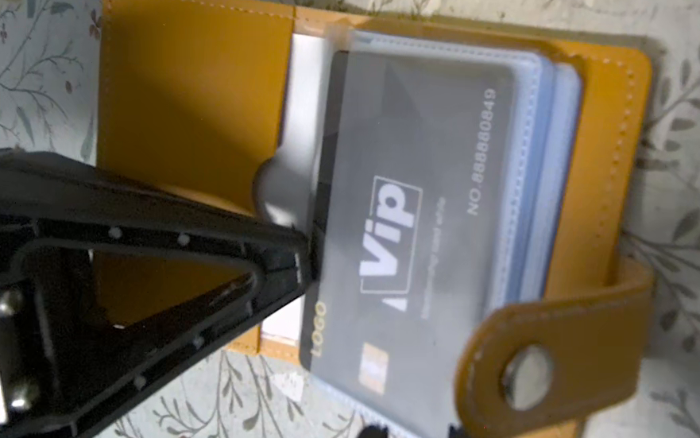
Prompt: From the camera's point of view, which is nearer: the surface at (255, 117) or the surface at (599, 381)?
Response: the surface at (599, 381)

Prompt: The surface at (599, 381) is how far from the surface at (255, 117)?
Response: 11.3 centimeters

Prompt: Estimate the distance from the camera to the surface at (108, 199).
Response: 13.7 centimeters

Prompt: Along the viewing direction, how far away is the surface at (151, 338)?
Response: 14.8 centimeters

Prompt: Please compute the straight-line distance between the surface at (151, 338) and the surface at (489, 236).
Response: 8.9 centimeters

